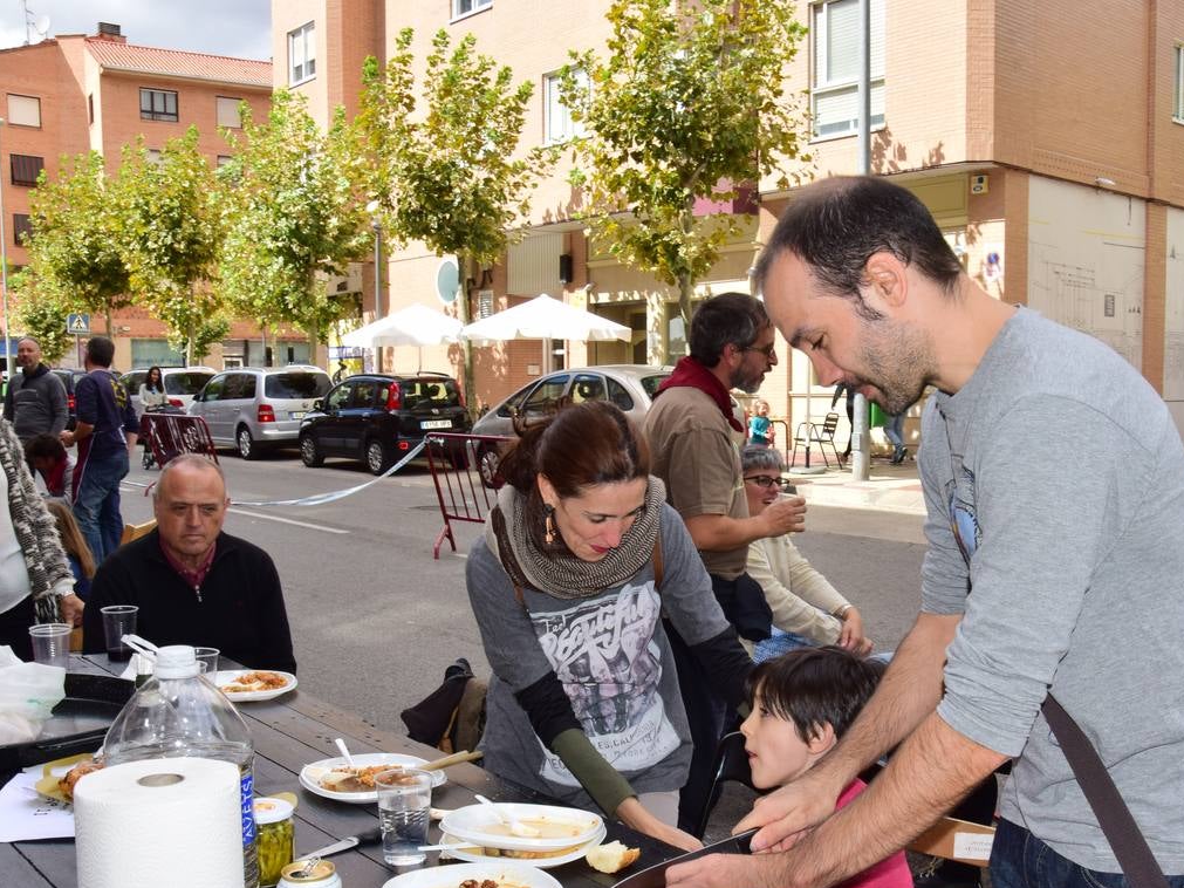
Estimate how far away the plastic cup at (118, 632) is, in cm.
399.6
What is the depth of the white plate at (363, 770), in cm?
293.9
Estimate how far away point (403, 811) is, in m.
2.439
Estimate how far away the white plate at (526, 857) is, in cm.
245.5
